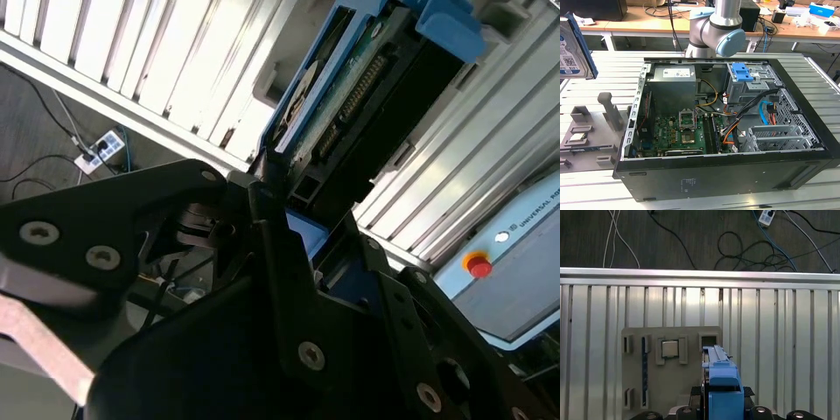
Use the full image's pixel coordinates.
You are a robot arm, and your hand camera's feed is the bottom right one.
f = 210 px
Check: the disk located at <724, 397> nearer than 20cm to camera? yes
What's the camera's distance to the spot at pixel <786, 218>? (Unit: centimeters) 130.8cm
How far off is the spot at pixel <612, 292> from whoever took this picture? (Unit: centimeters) 44.9cm
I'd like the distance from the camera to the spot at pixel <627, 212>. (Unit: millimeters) 1319mm
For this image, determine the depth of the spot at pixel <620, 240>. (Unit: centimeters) 131.3cm
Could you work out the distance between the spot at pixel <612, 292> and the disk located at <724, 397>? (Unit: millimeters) 396mm
